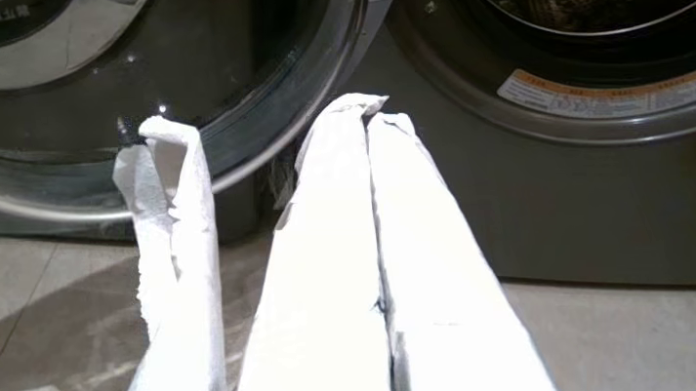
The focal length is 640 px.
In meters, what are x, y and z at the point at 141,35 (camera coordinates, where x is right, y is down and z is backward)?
(-0.173, -0.133, -0.510)

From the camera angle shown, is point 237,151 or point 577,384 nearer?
point 237,151

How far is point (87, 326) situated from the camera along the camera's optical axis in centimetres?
86.5

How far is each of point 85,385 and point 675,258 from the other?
821mm

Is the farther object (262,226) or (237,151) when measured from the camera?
(262,226)

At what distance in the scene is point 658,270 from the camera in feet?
3.100

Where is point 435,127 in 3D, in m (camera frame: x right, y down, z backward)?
(0.100, -0.081, -0.760)

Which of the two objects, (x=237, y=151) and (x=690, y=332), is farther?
(x=690, y=332)

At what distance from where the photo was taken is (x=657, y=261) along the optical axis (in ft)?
3.052

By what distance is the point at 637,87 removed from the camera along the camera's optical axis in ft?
2.462

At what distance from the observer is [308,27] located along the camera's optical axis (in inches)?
21.91

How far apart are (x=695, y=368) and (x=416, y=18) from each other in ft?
2.025

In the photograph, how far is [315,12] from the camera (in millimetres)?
550

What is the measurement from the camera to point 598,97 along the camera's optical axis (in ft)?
2.491

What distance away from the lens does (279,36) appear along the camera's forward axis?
560 mm

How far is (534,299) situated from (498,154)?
281mm

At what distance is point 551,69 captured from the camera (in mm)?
738

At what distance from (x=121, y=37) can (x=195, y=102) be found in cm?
9.2

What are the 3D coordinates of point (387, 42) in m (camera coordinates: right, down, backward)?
(0.039, -0.166, -0.686)

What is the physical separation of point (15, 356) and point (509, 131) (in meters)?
0.701

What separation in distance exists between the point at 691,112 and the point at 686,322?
34.8cm
